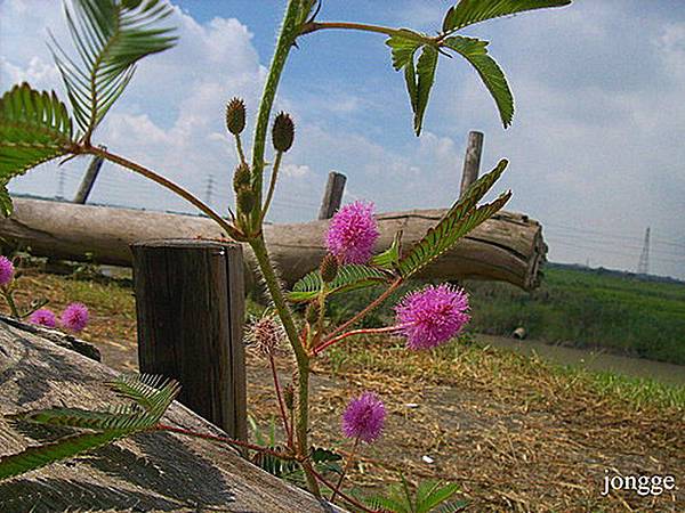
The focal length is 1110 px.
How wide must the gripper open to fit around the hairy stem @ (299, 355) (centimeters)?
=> 0.4 cm
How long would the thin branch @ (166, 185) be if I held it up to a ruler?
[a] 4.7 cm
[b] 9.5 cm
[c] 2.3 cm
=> [a] 4.7 cm
